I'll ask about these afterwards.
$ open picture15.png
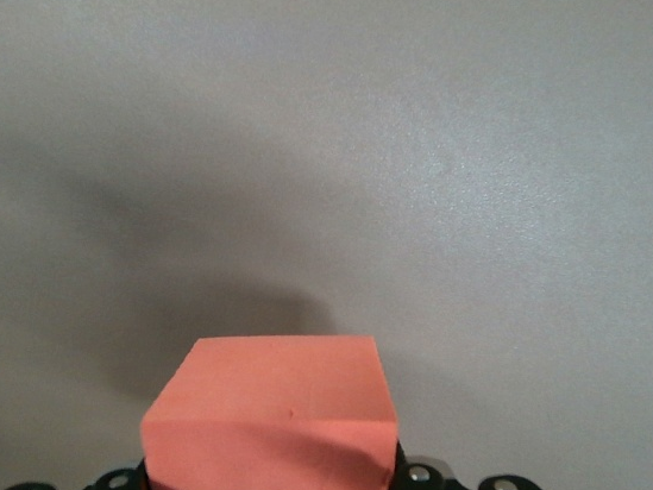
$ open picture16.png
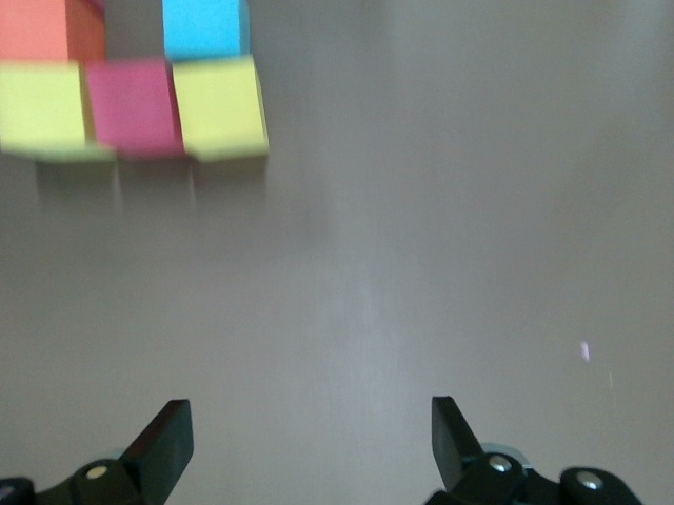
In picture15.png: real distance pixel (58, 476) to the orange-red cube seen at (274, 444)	0.19 meters.
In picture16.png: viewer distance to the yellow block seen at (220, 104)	0.32 meters.
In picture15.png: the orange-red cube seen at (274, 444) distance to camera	0.10 meters.
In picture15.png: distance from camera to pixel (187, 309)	0.21 meters.
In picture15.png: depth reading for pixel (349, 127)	0.20 meters.
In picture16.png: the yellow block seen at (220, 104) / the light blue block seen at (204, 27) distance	0.06 meters.
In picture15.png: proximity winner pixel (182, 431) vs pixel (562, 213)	Pixel (182, 431).
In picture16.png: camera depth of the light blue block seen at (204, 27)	0.31 meters.
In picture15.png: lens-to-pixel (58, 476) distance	0.23 meters.
